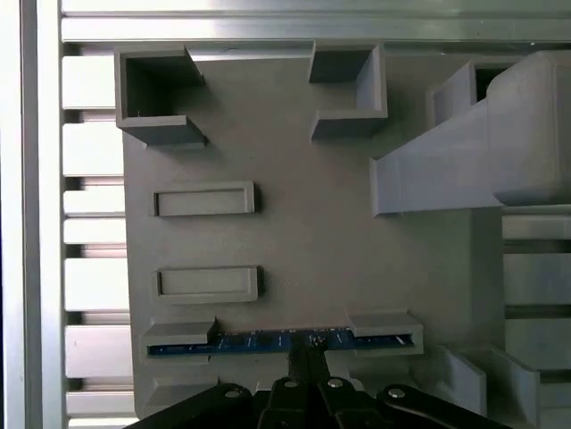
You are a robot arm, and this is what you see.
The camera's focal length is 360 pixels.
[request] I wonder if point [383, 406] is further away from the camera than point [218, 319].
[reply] No.
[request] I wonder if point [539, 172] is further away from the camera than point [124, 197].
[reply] No.
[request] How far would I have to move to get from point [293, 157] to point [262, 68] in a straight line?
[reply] 54 mm.
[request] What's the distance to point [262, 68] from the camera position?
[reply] 201 mm.
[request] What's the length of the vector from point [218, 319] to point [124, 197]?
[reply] 88 mm.
